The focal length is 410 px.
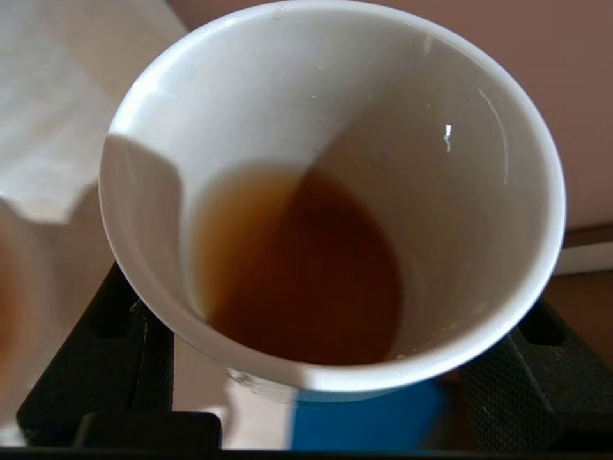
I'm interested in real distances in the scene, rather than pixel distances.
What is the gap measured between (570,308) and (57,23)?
1.865 feet

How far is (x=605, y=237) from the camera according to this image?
0.44 meters

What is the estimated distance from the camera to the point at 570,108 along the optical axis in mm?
340

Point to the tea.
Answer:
(299, 274)

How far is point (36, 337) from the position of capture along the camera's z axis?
0.656 ft

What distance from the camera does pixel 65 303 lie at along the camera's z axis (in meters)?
0.21

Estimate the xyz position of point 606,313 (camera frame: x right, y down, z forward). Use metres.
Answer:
(0.334, 0.093, 0.475)

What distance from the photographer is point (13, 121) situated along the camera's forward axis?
0.21m

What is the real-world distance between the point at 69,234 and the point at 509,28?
32.1 cm

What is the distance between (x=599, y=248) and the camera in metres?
0.44

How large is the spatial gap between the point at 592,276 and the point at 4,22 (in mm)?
579

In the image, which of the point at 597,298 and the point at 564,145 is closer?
the point at 564,145

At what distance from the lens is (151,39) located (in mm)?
291

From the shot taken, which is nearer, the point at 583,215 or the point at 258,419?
the point at 258,419

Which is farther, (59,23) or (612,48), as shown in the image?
(612,48)

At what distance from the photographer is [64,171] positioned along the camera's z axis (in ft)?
0.75

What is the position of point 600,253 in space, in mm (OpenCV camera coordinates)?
(308, 25, 446)

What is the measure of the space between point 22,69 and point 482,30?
0.998 ft
